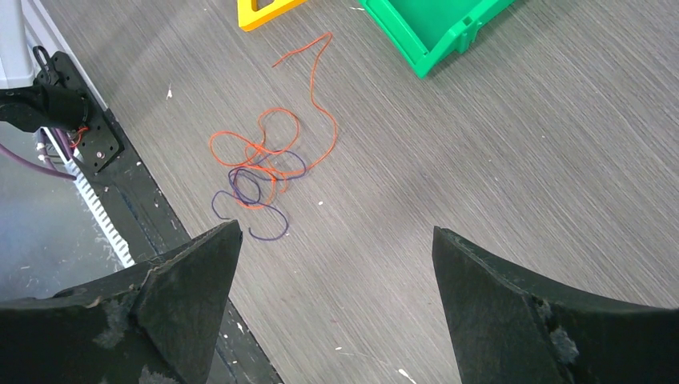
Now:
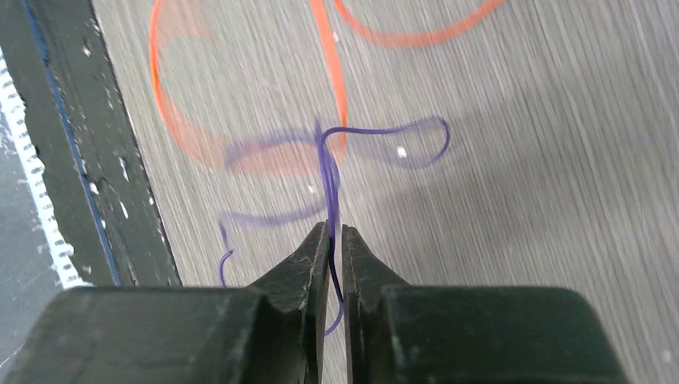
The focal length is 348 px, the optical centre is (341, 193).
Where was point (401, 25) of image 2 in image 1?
[302, 149]
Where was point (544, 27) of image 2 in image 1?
[357, 133]
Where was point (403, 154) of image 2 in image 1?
[322, 203]
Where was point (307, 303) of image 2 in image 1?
on the gripper
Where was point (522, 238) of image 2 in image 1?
[384, 222]
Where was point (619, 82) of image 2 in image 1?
[392, 146]
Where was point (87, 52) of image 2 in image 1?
[157, 205]
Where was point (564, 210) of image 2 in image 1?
[394, 203]
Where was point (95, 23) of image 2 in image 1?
[158, 189]
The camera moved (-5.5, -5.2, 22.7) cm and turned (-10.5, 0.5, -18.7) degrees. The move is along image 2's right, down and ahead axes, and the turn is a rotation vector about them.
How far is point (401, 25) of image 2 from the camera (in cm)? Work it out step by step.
Same point in image 1: (302, 149)
Lens distortion: small
Corrected for the turn = (302, 149) rotated by (10.5, -0.5, 18.7) degrees = (325, 72)
Shift in x = 325 − 401 = -76 px
Pixels from centre = 325 − 341 = -16 px
Depth = (focal length × move right − pixels from centre × move ahead) / shift = (348 × (-5.5) − (-16) × 22.7) / (-76) = (-1914 − (-363.2)) / (-76) = -1550.8 / (-76) = 20.4 cm
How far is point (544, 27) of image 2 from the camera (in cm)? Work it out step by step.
Same point in image 1: (357, 133)
Lens distortion: small
Corrected for the turn = (357, 133) rotated by (10.5, -0.5, 18.7) degrees = (385, 74)
Shift in x = 385 − 544 = -159 px
Pixels from centre = 385 − 341 = 44 px
Depth = (focal length × move right − pixels from centre × move ahead) / shift = (348 × (-5.5) − 44 × 22.7) / (-159) = (-1914 − 998.8) / (-159) = -2912.8 / (-159) = 18.3 cm
